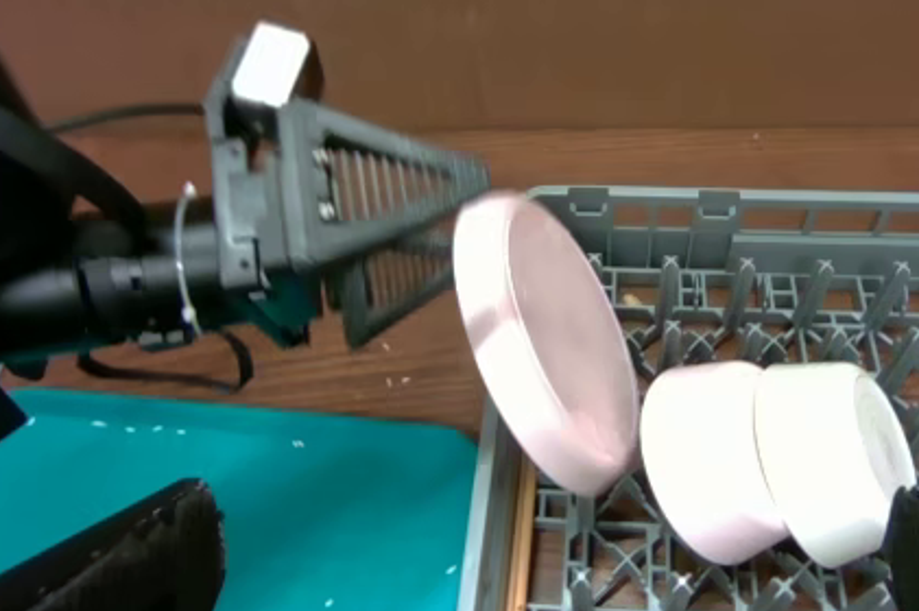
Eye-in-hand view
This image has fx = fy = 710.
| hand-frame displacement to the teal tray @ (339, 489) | 15.3 centimeters left, 28.0 centimeters down and 31.1 centimeters forward |
